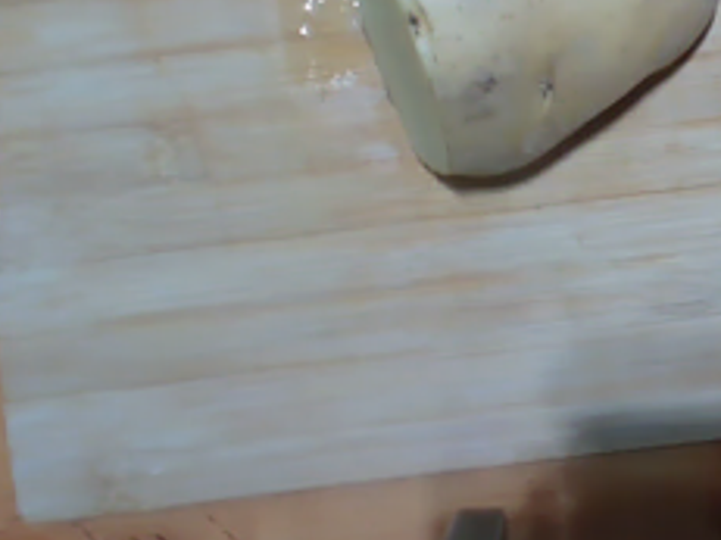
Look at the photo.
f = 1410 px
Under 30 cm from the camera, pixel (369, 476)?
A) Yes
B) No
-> B
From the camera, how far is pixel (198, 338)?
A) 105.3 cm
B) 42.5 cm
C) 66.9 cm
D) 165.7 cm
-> B
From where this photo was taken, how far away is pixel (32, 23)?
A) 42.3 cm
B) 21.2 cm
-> A
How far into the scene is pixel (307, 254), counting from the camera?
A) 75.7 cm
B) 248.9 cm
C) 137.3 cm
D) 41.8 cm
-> D
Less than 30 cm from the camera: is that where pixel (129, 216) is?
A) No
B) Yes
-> A
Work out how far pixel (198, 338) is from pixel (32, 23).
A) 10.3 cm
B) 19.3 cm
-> A
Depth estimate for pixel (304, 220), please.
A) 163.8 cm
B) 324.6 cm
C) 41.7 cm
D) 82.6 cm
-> C
